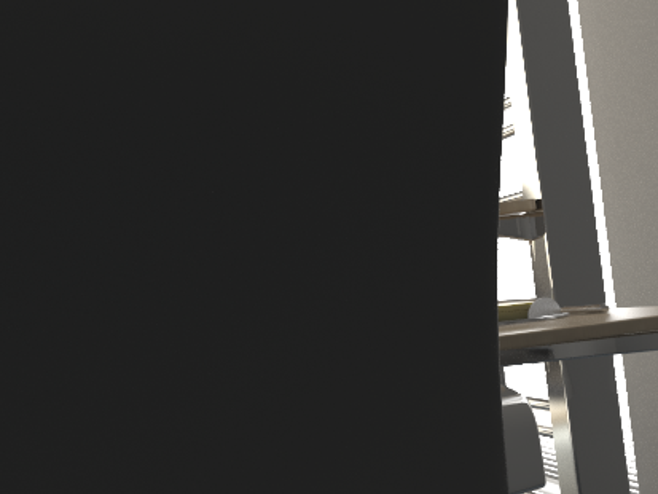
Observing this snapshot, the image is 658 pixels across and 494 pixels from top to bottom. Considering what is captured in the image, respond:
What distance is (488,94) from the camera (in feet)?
3.31

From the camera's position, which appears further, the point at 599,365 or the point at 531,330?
the point at 599,365

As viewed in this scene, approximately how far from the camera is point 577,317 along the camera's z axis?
5.47 ft

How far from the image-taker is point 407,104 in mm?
980

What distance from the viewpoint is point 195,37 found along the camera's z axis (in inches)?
35.5

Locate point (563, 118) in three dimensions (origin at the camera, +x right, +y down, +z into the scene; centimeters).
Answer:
(31, -17, 192)

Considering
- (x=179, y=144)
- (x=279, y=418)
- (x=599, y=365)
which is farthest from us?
(x=599, y=365)

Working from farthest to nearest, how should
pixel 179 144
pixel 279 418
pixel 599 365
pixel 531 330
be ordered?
1. pixel 599 365
2. pixel 531 330
3. pixel 279 418
4. pixel 179 144

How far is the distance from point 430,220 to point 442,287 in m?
0.05

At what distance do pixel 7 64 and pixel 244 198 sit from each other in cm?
18

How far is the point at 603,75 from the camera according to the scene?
382 centimetres

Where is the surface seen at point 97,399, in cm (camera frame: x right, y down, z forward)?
(-15, 10, 92)

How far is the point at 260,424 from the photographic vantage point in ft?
3.19

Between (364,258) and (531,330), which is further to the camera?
(531,330)

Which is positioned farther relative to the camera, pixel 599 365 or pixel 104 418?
pixel 599 365

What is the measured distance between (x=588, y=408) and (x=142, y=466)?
1081 millimetres

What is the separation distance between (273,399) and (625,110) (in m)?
2.88

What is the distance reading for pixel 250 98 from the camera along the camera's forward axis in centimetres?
93

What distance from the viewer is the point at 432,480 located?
1.03 m

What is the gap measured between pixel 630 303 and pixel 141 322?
303 centimetres

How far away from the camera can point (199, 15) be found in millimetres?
900

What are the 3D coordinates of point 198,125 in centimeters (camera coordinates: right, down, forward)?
(-8, -8, 92)

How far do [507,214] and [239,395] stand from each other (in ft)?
3.39
